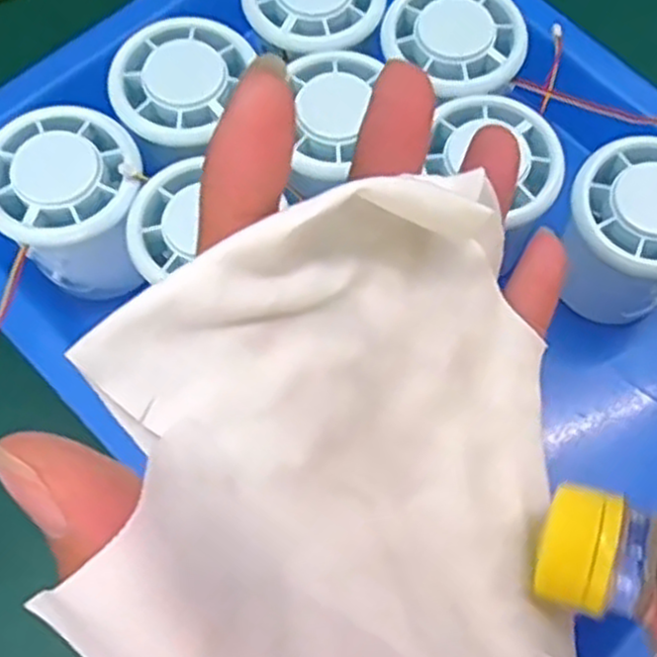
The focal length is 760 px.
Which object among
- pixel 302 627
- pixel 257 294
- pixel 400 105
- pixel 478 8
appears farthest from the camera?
pixel 478 8

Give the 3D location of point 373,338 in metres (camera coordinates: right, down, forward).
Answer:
(0.011, 0.003, 0.184)

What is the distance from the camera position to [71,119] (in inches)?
11.52

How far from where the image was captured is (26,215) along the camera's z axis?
277mm

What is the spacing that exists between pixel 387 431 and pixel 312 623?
5.6cm

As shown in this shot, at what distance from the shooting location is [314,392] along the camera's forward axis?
0.567ft

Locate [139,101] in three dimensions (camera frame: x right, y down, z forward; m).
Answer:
(-0.071, -0.085, 0.298)

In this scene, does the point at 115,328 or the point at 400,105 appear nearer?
the point at 115,328

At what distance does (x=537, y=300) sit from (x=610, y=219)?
0.273ft

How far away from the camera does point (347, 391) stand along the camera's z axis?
0.179 metres

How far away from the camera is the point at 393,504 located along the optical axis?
0.181 metres

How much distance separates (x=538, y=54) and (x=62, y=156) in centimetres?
20.2

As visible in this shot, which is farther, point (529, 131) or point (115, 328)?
point (529, 131)

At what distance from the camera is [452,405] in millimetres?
197

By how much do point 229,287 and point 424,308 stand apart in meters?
0.055

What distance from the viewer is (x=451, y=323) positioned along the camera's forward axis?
0.196m

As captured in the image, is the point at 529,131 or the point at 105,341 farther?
the point at 529,131

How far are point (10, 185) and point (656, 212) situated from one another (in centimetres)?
23.2

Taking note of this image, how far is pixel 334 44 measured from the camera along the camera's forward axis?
0.999 ft

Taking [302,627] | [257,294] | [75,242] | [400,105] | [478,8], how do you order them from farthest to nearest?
[478,8], [75,242], [400,105], [257,294], [302,627]

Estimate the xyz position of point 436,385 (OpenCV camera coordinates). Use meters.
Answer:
(0.028, 0.015, 0.194)

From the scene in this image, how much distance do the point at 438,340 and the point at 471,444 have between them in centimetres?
3.0

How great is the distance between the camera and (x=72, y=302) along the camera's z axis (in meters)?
0.317
